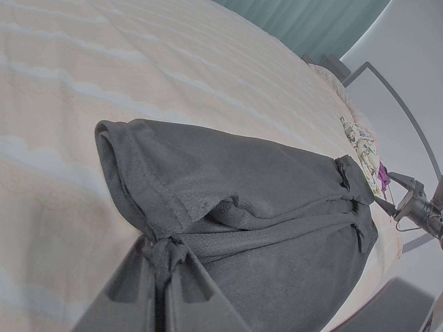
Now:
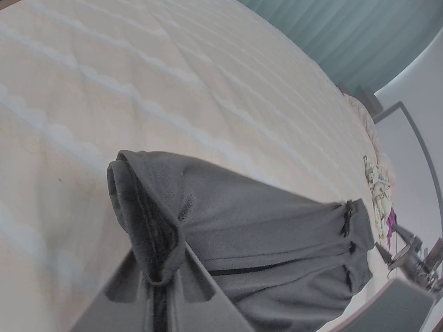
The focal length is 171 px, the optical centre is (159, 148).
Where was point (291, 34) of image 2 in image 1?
[248, 16]
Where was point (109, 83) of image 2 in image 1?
[39, 72]
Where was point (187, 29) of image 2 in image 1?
[131, 14]
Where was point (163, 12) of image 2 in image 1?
[106, 3]
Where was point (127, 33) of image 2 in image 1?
[64, 25]
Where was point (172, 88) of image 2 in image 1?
[111, 66]
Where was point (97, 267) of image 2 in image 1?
[31, 280]
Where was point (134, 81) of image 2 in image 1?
[66, 66]
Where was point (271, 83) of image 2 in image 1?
[228, 54]
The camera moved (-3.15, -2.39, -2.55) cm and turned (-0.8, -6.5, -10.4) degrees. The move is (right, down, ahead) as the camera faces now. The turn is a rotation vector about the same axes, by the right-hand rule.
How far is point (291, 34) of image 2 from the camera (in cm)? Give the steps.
Same point in image 1: (248, 16)
Lens distortion: too large to triangulate
Depth ≈ 103.2 cm
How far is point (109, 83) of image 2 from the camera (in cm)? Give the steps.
Same point in image 1: (39, 72)
Lens distortion: too large to triangulate
Depth ≈ 17.2 cm
